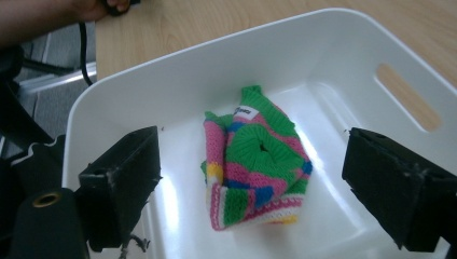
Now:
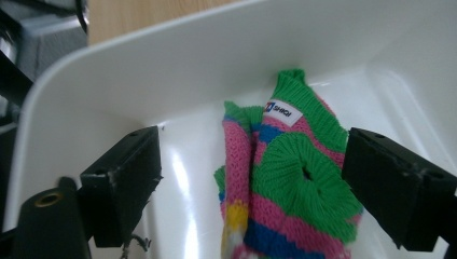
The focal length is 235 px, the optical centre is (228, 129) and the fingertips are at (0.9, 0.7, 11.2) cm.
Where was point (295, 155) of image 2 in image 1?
[253, 135]
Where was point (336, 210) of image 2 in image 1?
[283, 167]
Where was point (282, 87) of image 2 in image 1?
[245, 98]
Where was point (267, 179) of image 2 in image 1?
[235, 151]
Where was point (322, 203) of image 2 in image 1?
[274, 164]
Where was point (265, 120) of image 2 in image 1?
[234, 119]
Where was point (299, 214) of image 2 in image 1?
[257, 169]
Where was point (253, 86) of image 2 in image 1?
[225, 101]
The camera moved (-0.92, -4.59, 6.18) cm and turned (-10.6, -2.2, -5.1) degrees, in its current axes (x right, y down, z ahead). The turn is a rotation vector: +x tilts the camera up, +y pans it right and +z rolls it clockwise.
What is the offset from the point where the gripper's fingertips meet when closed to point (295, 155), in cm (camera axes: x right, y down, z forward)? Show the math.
In image 1: (253, 135)
Lens distortion: small
Corrected for the turn = (253, 135) rotated by (10.6, 2.2, 5.1) degrees = (264, 94)
Shift in y = 94 - 155 = -61 px
Pixels from centre = 94 - 129 = -35 px
Depth = (focal length × move down - pixels from centre × move ahead) / shift = (235 × (-4.59) - (-35) × 6.18) / (-61) = (-1078.65 - (-216.3)) / (-61) = -862.35 / (-61) = 14.1 cm
Right of the camera = (x - centre x) × depth / focal length = (295 - 228) × 14.1 / 235 = 4.0 cm
Down from the camera = (y - centre y) × depth / focal length = (155 - 129) × 14.1 / 235 = 1.6 cm
From the fingertips = (right, down, depth) - fingertips = (4.0, 1.6, 14.1) - (0.9, 0.7, 11.2) = (3.1, 0.9, 2.9) cm
Between the fingers? no
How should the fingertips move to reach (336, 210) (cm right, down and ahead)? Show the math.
In image 1: (283, 167)
Lens distortion: small
Corrected for the turn = (283, 167) rotated by (10.6, 2.2, 5.1) degrees = (290, 128)
Shift in y = 128 - 210 = -82 px
Pixels from centre = 128 - 129 = -1 px
Depth = (focal length × move down - pixels from centre × move ahead) / shift = (235 × (-4.59) - (-1) × 6.18) / (-82) = (-1078.65 - (-6.18)) / (-82) = -1072.47 / (-82) = 13.1 cm
Right of the camera ≈ 6.1 cm
Down from the camera ≈ 4.6 cm
From the fingertips = (right, down, depth) - fingertips = (6.1, 4.6, 13.1) - (0.9, 0.7, 11.2) = (5.2, 3.9, 1.9) cm
Between the fingers? no
